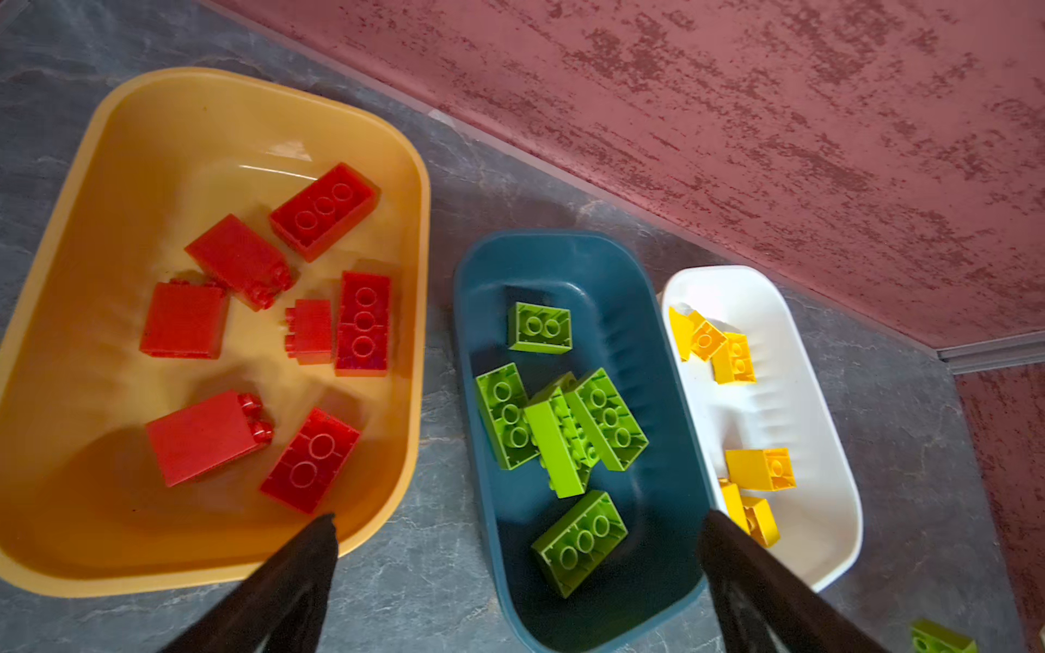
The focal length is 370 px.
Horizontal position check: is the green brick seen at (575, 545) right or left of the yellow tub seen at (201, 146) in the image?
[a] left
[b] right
[b] right
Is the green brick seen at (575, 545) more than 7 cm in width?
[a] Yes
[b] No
[b] No
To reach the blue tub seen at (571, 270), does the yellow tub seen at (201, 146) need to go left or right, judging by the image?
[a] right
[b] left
[a] right
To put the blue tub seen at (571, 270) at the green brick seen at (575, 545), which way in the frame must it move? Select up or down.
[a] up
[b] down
[b] down
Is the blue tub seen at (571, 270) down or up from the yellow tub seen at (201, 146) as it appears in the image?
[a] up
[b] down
[b] down
